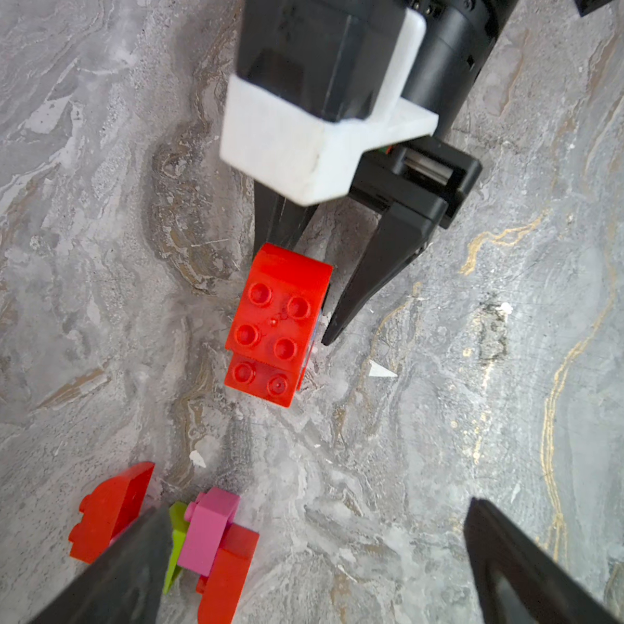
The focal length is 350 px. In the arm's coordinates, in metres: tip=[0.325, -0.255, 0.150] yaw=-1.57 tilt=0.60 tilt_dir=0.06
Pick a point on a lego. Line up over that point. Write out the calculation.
Lego: pixel (111, 508)
Where the gripper would land: (327, 431)
Error right in the image ≈ -0.121 m
Error up in the image ≈ -0.034 m
Image right, in the arm's axes = (cos(yaw), sin(yaw)) = (cos(-1.57), sin(-1.57)) = (0.001, -1.000)
Image up, in the arm's axes = (-sin(yaw), cos(yaw)) = (1.000, 0.001)
Move = error right × image right + error up × image up = -0.121 × (0.001, -1.000) + (-0.034) × (1.000, 0.001) = (-0.034, 0.121) m
Target = tip + move = (0.325, -0.255) + (-0.034, 0.121) = (0.291, -0.134) m
Distance to move = √((-0.034)² + 0.121²) = 0.126 m
Lined up before the move (within 0.02 m)? 0.126 ≥ 0.02, so no
